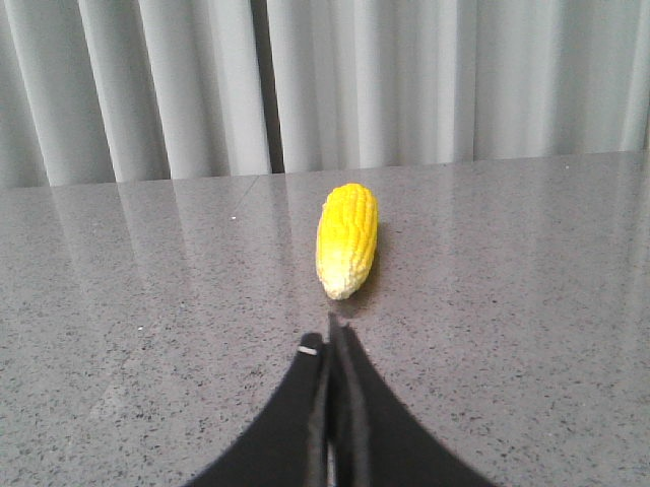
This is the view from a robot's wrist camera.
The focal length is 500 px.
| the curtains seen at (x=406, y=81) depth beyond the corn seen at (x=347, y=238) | 333 mm |
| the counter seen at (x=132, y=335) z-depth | 339 mm |
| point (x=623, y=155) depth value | 694 mm |
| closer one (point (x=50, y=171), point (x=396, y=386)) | Point (x=396, y=386) |
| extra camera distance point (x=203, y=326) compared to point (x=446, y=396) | 85 mm |
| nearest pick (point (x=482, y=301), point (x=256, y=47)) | Point (x=482, y=301) |
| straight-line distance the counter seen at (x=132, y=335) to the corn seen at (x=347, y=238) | 163 mm |
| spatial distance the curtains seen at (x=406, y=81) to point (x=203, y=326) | 493 mm |
